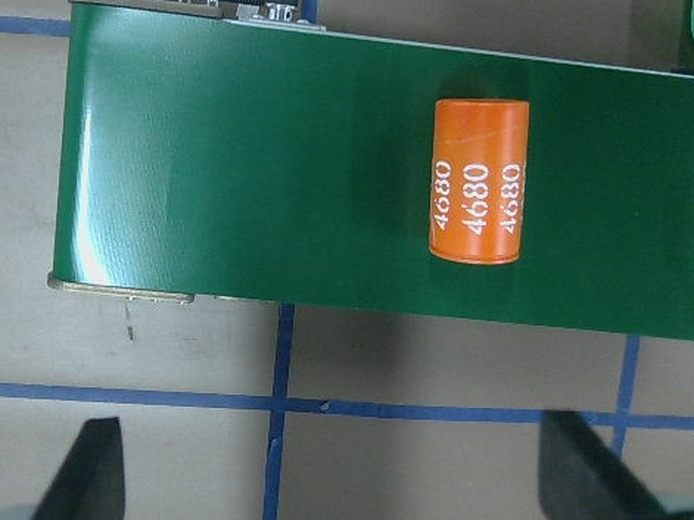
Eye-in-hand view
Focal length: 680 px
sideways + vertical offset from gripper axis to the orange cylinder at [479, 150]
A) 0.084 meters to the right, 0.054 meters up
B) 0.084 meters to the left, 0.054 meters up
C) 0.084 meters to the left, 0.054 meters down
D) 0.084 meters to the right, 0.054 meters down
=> A
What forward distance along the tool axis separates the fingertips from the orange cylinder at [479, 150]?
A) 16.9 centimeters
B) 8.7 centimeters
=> A
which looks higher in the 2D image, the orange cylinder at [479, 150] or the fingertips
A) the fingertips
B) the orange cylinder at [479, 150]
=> B
